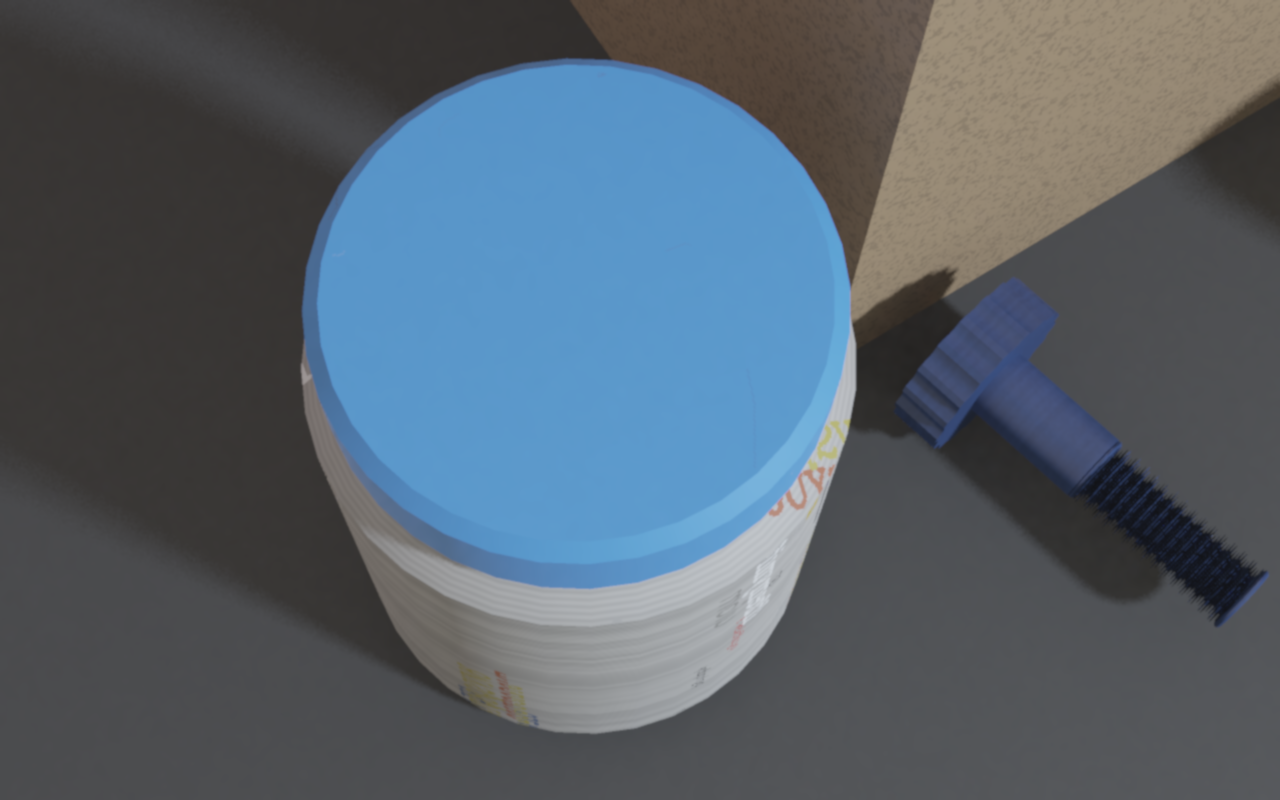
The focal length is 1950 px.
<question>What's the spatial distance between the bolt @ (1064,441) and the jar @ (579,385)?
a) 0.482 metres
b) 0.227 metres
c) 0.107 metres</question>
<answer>c</answer>
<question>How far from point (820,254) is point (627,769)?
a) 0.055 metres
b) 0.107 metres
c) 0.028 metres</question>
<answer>b</answer>
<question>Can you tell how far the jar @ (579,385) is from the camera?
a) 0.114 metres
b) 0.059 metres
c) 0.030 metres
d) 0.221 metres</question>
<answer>d</answer>
